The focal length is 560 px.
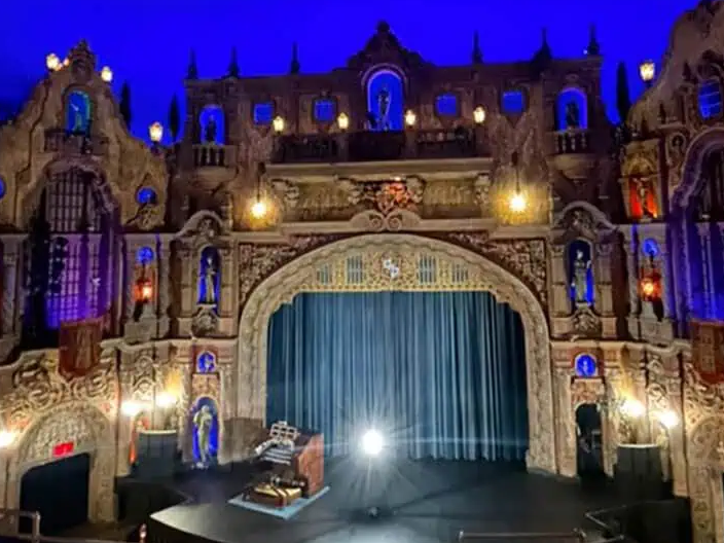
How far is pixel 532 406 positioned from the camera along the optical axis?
1663cm

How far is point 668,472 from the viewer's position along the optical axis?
47.4 feet

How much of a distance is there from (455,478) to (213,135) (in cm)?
1288

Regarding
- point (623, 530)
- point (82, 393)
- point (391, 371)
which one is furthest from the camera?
point (391, 371)

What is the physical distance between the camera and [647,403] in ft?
48.9

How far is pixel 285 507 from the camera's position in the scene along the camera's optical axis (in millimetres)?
13952

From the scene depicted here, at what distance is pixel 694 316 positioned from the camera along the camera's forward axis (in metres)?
13.9

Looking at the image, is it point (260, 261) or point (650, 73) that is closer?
point (650, 73)

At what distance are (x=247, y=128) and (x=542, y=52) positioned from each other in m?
9.45

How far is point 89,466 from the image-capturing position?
16.2m

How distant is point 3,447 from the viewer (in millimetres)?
14381

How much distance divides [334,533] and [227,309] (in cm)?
774

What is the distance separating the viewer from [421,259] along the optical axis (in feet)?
56.6

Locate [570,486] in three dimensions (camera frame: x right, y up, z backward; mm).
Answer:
(5747, -5934, -15080)

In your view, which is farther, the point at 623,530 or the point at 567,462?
the point at 567,462

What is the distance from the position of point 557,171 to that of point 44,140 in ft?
47.3

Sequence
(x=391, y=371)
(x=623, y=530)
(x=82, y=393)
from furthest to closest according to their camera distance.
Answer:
1. (x=391, y=371)
2. (x=82, y=393)
3. (x=623, y=530)

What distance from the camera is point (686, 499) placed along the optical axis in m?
13.8

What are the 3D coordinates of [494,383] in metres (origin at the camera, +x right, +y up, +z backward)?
(4.32, -3.64, -17.95)

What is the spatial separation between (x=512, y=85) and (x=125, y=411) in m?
15.1

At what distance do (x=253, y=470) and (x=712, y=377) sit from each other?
41.4ft

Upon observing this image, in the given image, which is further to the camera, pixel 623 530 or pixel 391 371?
pixel 391 371

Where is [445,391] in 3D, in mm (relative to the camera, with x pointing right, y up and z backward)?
(2810, -3991, -18435)
